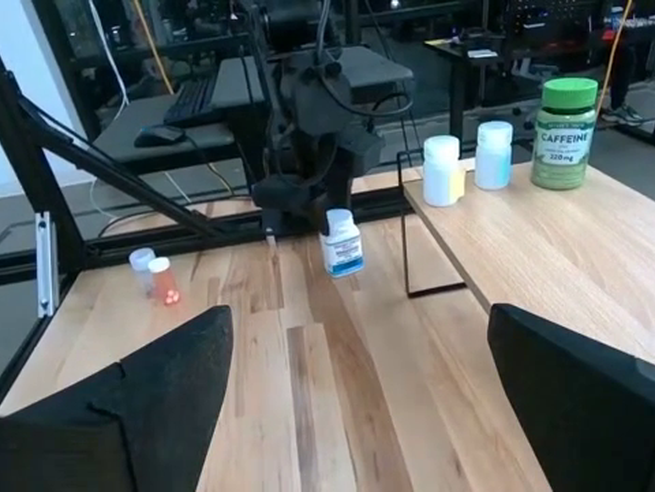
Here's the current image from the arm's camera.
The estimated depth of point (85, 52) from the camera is 3.282 m.
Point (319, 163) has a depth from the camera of 0.488 m.
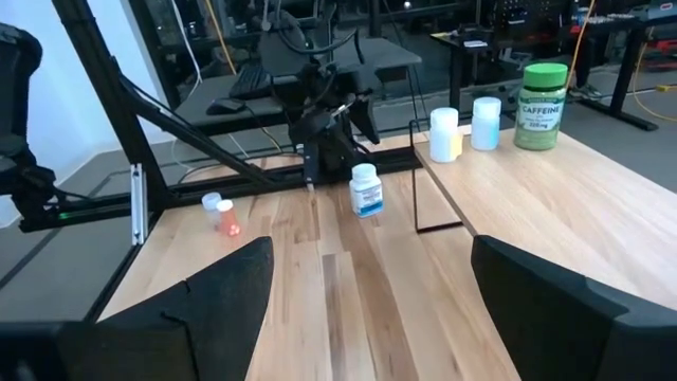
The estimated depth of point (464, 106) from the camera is 3.191 m.
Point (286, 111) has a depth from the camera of 1.008 m.
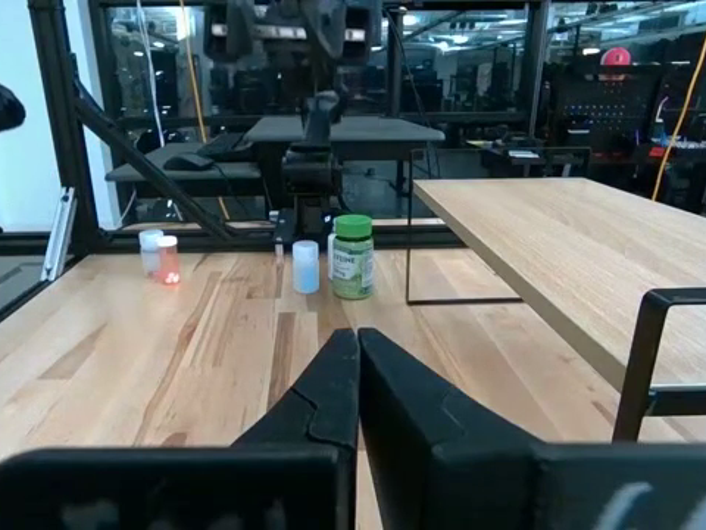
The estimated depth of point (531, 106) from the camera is 3.491 m.
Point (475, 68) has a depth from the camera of 3.545 m.
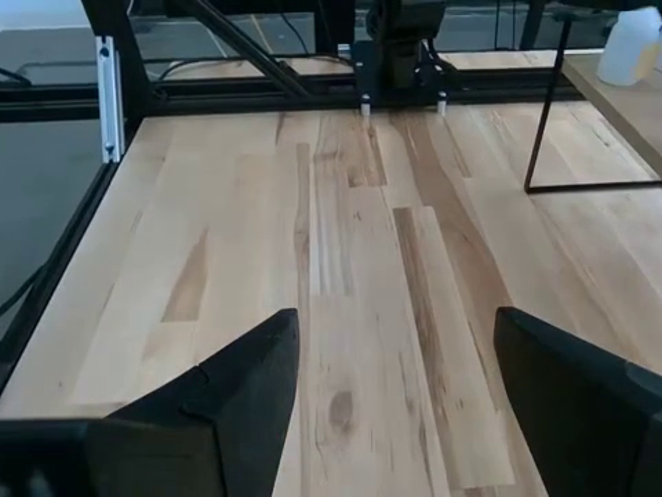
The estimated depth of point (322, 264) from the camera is 0.416 m.
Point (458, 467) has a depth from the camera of 0.283 m.
